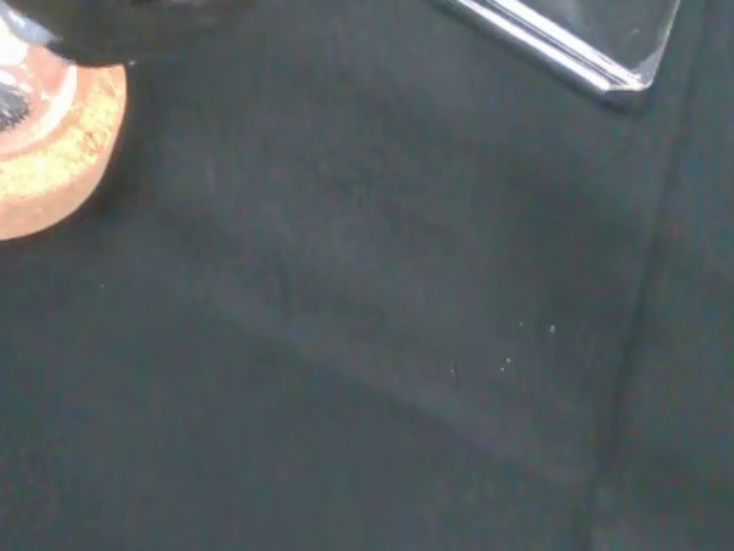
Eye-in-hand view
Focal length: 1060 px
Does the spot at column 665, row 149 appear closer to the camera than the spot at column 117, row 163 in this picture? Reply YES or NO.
NO
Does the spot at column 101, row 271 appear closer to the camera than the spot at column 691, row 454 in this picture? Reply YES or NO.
YES
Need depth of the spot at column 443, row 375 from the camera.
Roughly 34.1cm
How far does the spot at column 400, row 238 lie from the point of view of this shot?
Roughly 35.3cm
